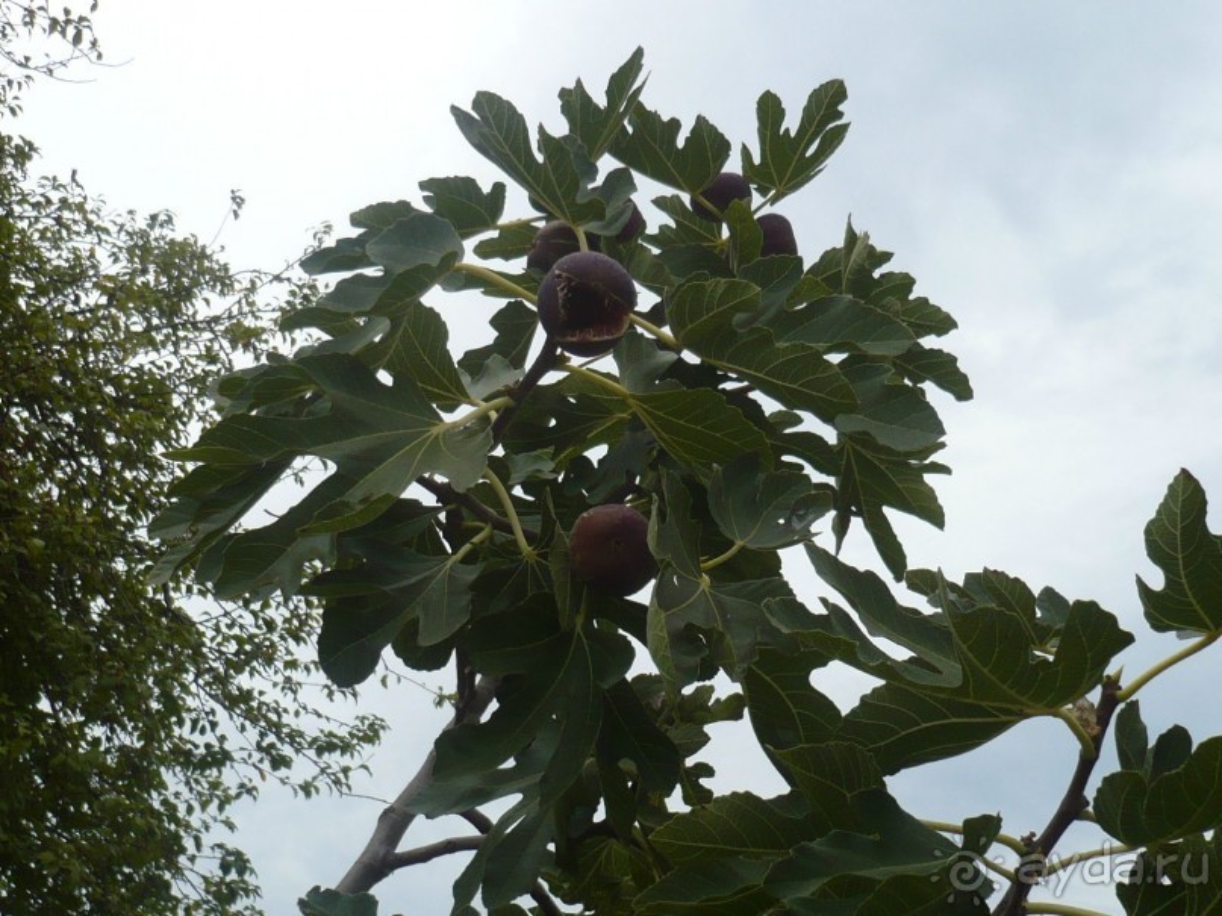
(1) Tell me how wide the ripe fig at x=586, y=303 is. Round it.
Solution: 2 inches
(2) Find the distance between the tree branch at x=402, y=804 and the camera.
A: 40 inches
B: 165 inches
C: 20 inches
D: 81 inches
Solution: A: 40 inches
(3) What's the camera depth reading for the ripe fig at x=586, y=303?
A: 36 inches
B: 21 inches
Solution: A: 36 inches
(4) Measure how far the ripe fig at x=586, y=303 and the tree branch at x=402, y=804 are from each other.
A: 21 inches
B: 12 inches
C: 37 inches
Solution: B: 12 inches
